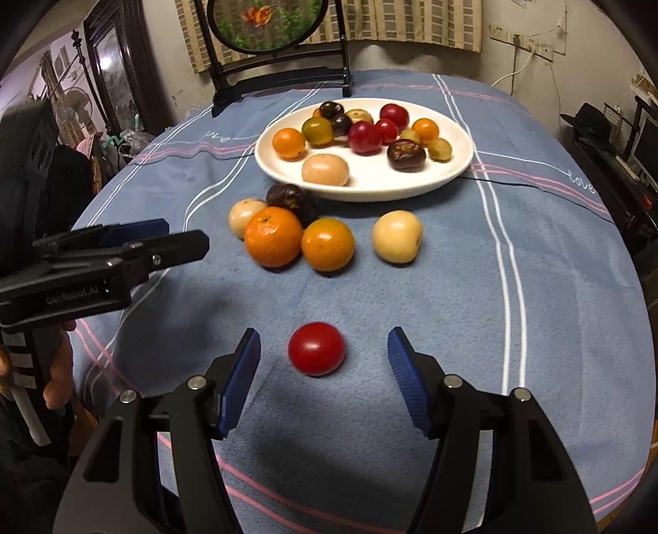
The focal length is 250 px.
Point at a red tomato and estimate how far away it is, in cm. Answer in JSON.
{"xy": [316, 348], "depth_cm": 13.0}
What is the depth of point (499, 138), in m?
0.27
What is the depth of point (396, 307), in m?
0.16
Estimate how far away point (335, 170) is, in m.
0.21
